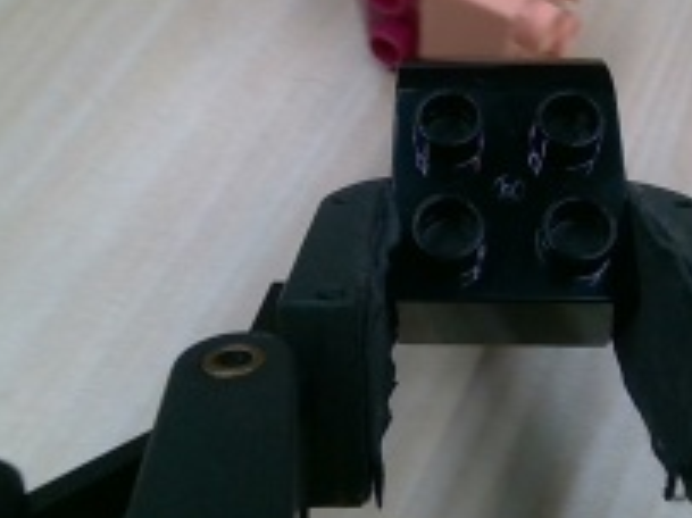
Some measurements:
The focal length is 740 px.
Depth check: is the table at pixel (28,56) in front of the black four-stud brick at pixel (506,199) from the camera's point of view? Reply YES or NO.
NO
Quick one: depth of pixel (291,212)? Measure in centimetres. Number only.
15.0
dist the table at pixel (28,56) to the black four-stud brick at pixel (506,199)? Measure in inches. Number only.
4.9
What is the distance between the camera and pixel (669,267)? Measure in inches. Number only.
3.2
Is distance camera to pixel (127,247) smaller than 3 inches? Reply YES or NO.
NO
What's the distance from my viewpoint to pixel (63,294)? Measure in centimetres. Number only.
14.6
